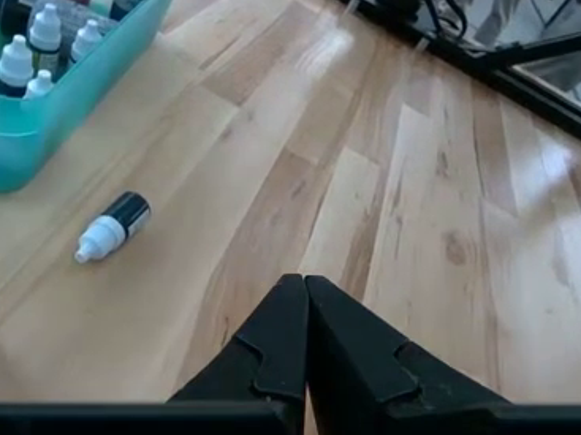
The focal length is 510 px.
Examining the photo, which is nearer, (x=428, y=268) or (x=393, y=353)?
(x=393, y=353)

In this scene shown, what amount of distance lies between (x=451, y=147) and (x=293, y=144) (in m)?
0.208

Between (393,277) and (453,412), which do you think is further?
(393,277)

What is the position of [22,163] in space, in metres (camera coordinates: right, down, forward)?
(-0.132, -0.027, 0.245)

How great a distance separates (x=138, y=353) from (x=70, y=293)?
0.142 ft

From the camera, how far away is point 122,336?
0.762 ft

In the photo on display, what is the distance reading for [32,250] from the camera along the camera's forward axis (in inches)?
9.50

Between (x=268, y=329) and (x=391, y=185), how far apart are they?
36.6cm

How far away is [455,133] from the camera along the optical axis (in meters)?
0.564

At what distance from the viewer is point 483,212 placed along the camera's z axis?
468 millimetres

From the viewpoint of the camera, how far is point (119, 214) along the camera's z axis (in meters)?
0.259

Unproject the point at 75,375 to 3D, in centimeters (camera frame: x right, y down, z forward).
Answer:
(-9.0, 6.6, 21.0)

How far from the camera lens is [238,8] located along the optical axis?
547 mm

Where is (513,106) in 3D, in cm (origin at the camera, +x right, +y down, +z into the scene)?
(30.5, -15.2, 71.5)

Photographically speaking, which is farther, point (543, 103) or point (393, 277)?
point (543, 103)

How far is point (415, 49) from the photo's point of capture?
703 millimetres

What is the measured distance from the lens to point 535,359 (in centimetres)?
35.6

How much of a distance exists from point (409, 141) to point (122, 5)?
284 millimetres

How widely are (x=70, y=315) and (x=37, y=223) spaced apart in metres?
0.056

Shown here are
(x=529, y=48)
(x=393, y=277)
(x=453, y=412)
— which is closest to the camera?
(x=453, y=412)

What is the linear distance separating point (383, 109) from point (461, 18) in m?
0.293

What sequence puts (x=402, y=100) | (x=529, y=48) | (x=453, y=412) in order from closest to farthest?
1. (x=453, y=412)
2. (x=402, y=100)
3. (x=529, y=48)

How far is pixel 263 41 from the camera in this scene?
51.5 cm
